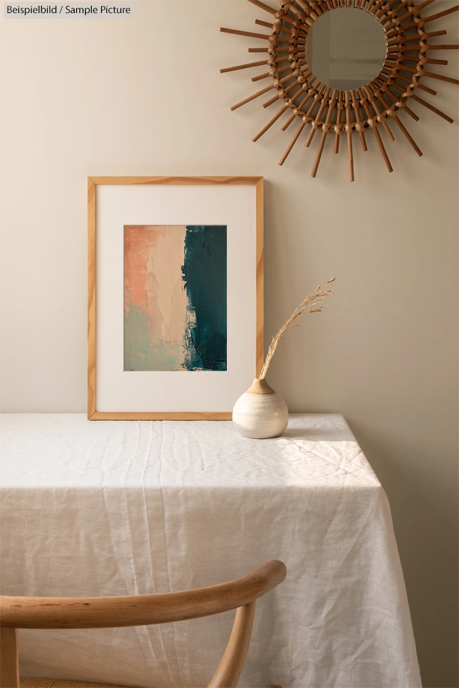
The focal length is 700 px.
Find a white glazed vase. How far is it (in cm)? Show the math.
Pixel: (260, 412)
Opposite edges: (258, 377), (261, 439)
Size in pixels = √((261 - 258)² + (439 - 377)²) = 62 px
True size ≈ 11.4 cm
Depth = focal length · true size / size in pixels = 700 · 11.4 / 62 = 128.7 cm
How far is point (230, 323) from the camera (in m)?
1.446
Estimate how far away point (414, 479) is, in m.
1.483
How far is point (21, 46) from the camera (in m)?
1.436
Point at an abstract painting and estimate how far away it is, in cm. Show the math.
Pixel: (175, 298)
Opposite edges: (175, 225), (175, 369)
Size in pixels = 369 - 225 = 144 px
True size ≈ 29.8 cm
Depth = focal length · true size / size in pixels = 700 · 29.8 / 144 = 144.9 cm
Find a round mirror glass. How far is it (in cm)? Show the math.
Pixel: (345, 48)
Opposite edges: (336, 88), (356, 8)
Size in pixels = √((356 - 336)² + (88 - 8)²) = 82 px
True size ≈ 16.5 cm
Depth = focal length · true size / size in pixels = 700 · 16.5 / 82 = 140.9 cm
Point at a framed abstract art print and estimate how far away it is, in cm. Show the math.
Pixel: (172, 294)
Opposite edges: (162, 418), (183, 177)
Size in pixels = √((183 - 162)² + (418 - 177)²) = 242 px
True size ≈ 50.0 cm
Depth = focal length · true size / size in pixels = 700 · 50.0 / 242 = 144.6 cm
